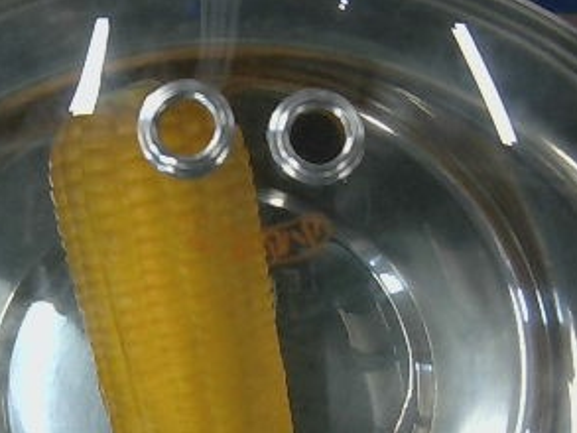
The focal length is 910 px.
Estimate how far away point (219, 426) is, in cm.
22.3
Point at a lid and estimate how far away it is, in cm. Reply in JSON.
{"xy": [536, 339], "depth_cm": 24.1}
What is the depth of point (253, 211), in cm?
22.2
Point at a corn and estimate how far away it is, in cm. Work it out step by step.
Location: (164, 250)
Opposite edges: (78, 295), (264, 263)
Span in pixels = √((264 - 78)² + (295 - 263)²) = 189 px
True span ≈ 4.7 cm
Distance = focal length · true span / span in pixels = 910 · 4.7 / 189 = 22.6 cm
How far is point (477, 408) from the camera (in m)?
0.262
